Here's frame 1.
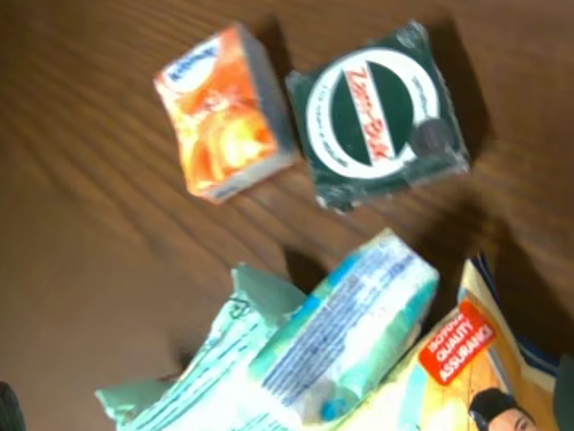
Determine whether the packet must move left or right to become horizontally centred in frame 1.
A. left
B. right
A
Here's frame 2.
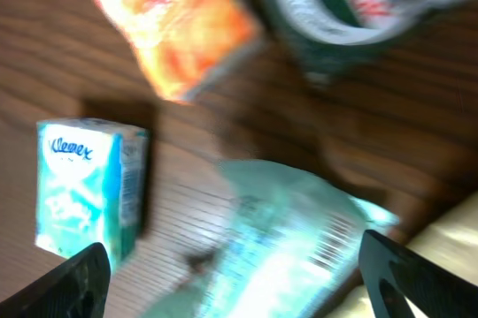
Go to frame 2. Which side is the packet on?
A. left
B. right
A
